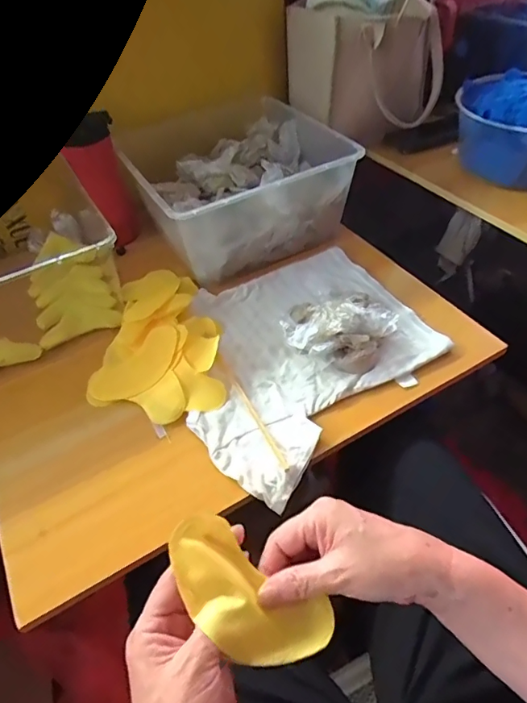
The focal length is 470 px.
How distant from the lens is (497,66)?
948 mm

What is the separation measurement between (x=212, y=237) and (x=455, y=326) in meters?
0.35

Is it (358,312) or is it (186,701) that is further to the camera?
(358,312)

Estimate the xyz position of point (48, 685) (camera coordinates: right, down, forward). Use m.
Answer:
(-0.291, 0.453, 0.637)

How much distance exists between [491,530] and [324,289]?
1.183 ft

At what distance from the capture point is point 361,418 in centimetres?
52.4

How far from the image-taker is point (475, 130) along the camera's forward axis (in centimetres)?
69.6

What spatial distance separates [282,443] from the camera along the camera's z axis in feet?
1.65

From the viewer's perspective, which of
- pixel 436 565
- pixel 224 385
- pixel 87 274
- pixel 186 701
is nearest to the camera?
pixel 186 701

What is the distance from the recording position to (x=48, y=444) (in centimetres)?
53.5

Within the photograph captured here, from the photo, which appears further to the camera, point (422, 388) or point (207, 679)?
point (422, 388)

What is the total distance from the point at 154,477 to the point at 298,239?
0.42m

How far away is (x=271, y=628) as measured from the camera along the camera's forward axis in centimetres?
30.6

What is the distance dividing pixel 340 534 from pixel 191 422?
25.0cm

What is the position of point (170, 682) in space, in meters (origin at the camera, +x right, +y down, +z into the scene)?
(-0.054, 0.192, 0.273)

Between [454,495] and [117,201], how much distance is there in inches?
26.44

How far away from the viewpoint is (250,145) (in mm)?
819

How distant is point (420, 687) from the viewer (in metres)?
0.39

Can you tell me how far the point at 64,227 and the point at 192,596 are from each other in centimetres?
65.4

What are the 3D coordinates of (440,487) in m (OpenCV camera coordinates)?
(0.198, 0.152, 0.526)

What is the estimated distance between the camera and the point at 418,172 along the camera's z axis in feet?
2.59

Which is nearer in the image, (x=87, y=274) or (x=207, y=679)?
(x=207, y=679)

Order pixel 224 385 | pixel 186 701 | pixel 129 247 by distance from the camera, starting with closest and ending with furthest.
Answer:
pixel 186 701 < pixel 224 385 < pixel 129 247
